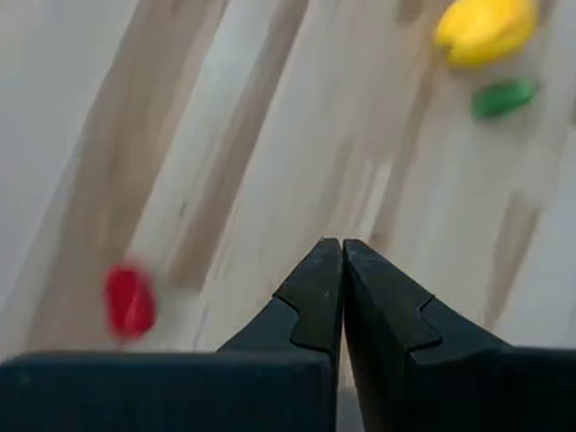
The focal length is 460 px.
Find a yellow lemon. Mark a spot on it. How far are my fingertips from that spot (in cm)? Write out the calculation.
Where the fingertips would meet: at (345, 262), depth: about 11.0 cm
Yellow lemon: at (489, 20), depth: about 27.2 cm
Ahead = object depth - fingertip depth = 27.2 - 11.0 = 16.2 cm
Right of the fingertips: about 10.2 cm
Down from the fingertips: about -11.7 cm
Total distance = sqrt(ahead^2 + right^2 + down^2) = sqrt(16.2^2 + 10.2^2 + (-11.7)^2) = 22.4 cm
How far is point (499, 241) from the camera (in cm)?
31.7
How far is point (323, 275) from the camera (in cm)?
8.2
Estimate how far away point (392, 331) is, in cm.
6.4
